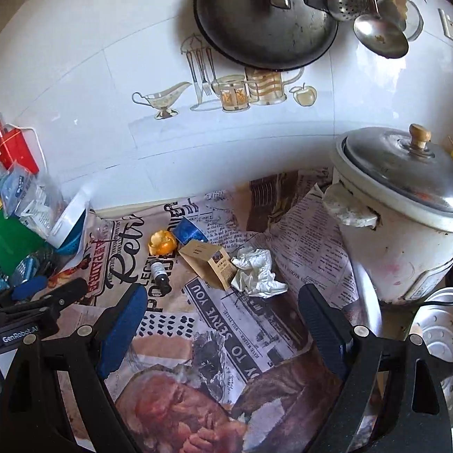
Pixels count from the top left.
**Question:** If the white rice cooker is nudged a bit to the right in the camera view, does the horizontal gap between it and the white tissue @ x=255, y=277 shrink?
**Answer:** no

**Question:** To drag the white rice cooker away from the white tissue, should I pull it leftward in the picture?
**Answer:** no

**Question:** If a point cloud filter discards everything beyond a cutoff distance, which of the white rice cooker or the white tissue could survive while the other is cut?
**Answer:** the white rice cooker

